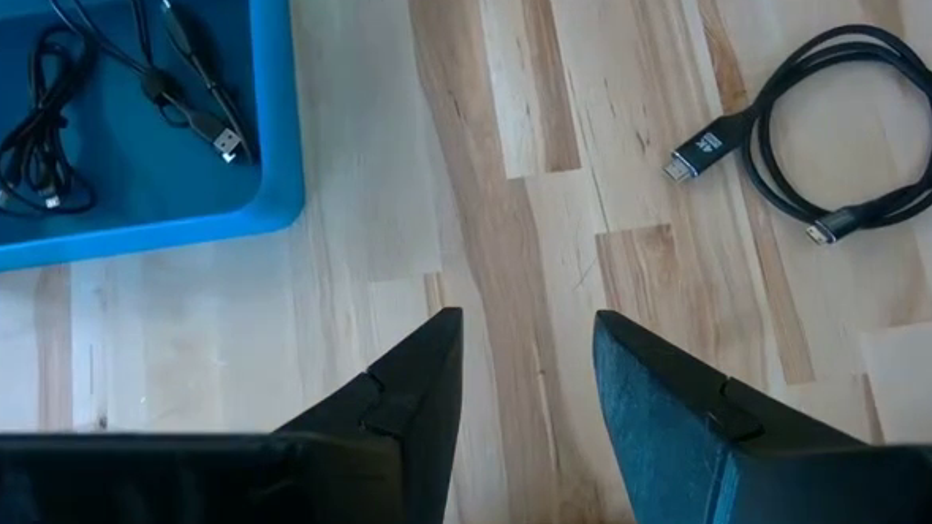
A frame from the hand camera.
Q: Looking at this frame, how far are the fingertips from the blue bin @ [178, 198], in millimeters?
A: about 283 mm
